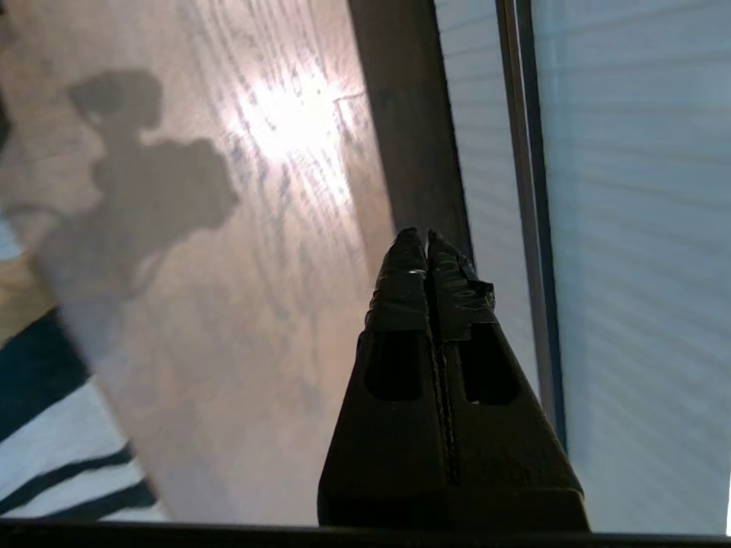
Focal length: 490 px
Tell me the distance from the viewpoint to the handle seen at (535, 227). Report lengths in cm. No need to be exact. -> about 35 cm
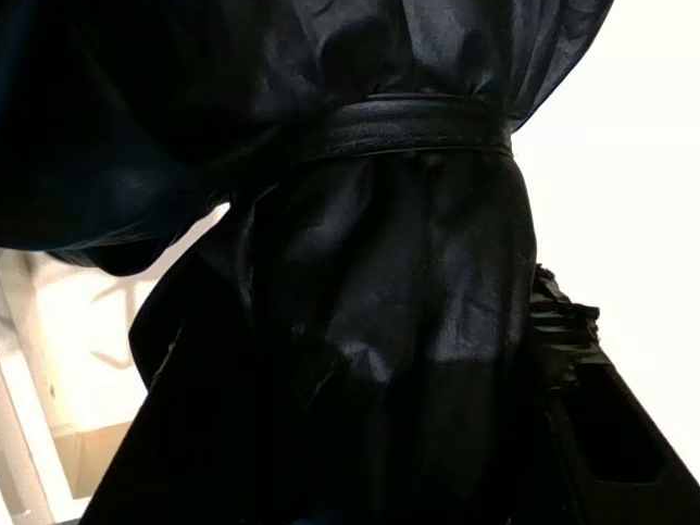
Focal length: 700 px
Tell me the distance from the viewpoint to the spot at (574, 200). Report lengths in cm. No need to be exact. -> about 32 cm
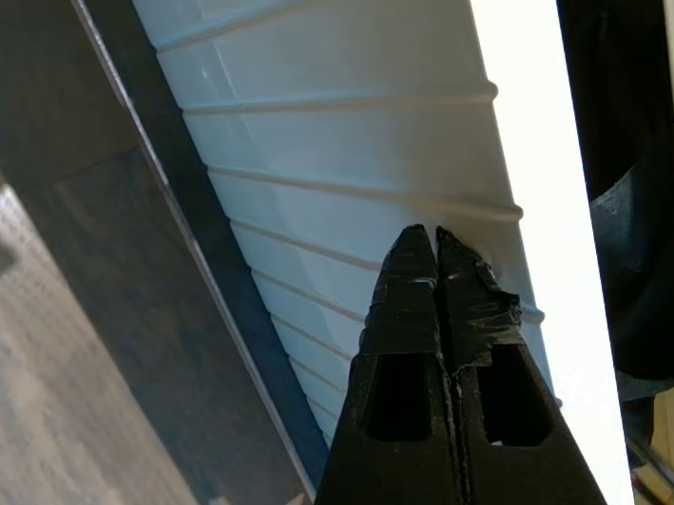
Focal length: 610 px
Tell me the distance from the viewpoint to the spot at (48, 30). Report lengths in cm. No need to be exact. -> about 44 cm
